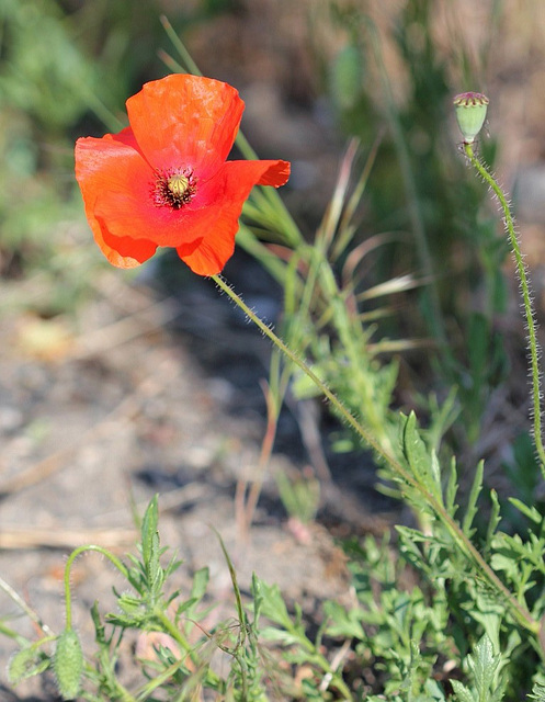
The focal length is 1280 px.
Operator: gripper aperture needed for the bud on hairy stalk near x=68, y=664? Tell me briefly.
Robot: Something like 0.8 cm.
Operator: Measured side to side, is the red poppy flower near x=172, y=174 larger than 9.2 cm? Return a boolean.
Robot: False
